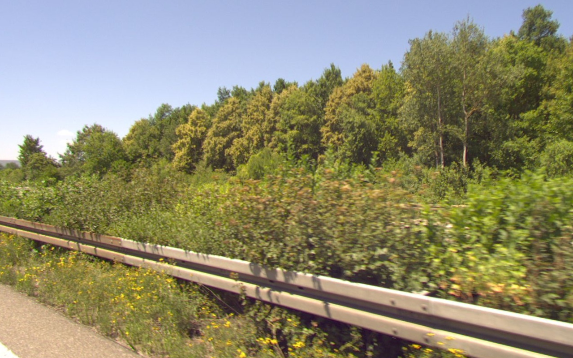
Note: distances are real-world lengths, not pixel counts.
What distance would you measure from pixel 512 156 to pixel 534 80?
5.79 m

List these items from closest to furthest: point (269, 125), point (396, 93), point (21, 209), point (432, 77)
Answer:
point (21, 209) < point (432, 77) < point (396, 93) < point (269, 125)

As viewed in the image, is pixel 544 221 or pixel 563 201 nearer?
pixel 563 201

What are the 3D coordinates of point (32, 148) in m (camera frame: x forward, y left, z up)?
(77.69, 42.69, 5.13)

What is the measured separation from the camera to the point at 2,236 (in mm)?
10874

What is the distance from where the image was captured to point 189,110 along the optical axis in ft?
250

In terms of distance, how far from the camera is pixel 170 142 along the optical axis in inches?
2644

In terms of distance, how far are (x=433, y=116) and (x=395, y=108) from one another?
13.3m

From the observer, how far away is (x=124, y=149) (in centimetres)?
6943

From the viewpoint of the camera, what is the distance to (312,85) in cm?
5242

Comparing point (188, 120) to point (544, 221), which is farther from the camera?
point (188, 120)

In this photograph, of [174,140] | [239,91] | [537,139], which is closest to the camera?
[537,139]

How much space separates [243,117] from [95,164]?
23413mm

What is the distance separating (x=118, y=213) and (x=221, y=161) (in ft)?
172

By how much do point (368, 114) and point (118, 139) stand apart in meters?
43.6

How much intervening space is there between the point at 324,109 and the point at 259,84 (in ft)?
56.2

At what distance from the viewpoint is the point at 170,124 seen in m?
68.8

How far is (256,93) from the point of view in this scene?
60372 millimetres

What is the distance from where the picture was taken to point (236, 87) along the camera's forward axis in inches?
2487

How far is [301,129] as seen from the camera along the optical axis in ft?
167

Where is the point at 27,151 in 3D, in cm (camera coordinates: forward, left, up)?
(7848, 4404, 456)

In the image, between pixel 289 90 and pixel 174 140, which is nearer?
pixel 289 90

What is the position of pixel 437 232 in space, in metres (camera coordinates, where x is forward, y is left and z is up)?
(3.24, -1.11, -0.38)
